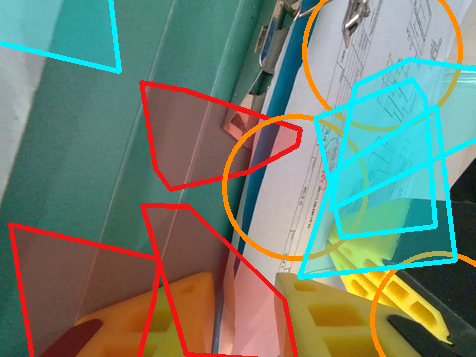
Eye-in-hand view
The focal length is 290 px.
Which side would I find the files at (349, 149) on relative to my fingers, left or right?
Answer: right
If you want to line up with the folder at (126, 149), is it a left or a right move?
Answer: left
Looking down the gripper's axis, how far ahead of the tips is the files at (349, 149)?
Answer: 0.067 m
